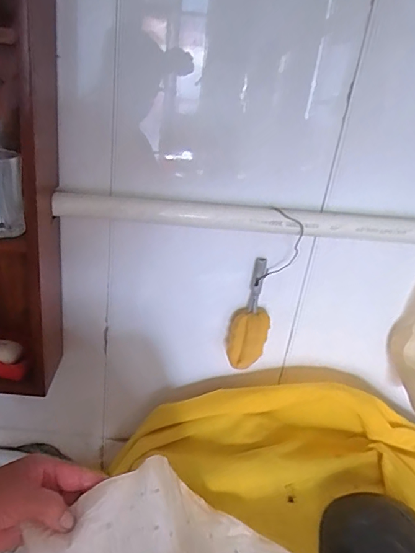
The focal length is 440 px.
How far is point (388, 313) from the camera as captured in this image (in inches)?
28.81

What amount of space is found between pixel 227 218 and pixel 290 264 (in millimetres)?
131

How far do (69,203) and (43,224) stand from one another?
46 millimetres

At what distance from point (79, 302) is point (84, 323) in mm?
40

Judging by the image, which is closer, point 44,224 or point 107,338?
point 44,224

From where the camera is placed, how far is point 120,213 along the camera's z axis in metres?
0.595

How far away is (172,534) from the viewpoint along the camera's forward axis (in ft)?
1.585

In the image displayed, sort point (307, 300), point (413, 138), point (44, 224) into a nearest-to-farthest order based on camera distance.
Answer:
point (44, 224) < point (413, 138) < point (307, 300)

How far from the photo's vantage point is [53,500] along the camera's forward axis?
34.1 cm

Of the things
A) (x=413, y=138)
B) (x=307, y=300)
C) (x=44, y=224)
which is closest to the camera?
(x=44, y=224)

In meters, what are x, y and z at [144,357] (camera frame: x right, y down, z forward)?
(-0.111, 0.142, 0.764)

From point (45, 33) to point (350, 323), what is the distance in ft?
1.958

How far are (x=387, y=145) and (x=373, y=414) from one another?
0.403 metres

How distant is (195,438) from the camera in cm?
69.8

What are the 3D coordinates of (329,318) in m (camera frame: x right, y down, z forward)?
(0.193, 0.069, 0.737)

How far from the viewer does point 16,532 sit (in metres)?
0.348

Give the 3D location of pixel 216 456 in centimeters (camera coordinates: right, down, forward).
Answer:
(1.1, 27.4, 67.4)

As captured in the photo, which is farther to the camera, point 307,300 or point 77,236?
point 307,300

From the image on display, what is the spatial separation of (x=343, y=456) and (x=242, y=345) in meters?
0.237

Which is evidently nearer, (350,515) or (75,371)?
(350,515)

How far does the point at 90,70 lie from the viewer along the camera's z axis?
0.756 metres

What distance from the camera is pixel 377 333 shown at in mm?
747

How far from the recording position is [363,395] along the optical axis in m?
0.707
